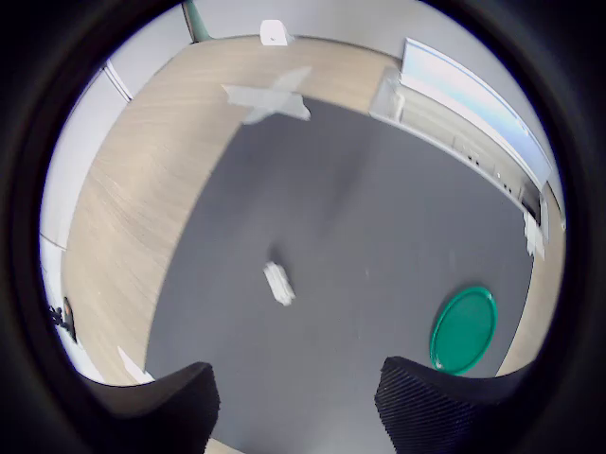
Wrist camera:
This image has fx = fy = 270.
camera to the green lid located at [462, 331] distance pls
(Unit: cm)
18.0 centimeters.

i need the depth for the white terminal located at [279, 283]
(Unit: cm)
19.0 centimeters.

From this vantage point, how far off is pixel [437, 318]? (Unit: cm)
18.9 centimeters.

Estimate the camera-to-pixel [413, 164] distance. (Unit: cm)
22.1 centimeters.

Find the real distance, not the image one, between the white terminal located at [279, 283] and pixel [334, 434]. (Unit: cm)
16.5 centimeters.

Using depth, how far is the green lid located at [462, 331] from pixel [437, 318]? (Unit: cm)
3.6 centimeters.

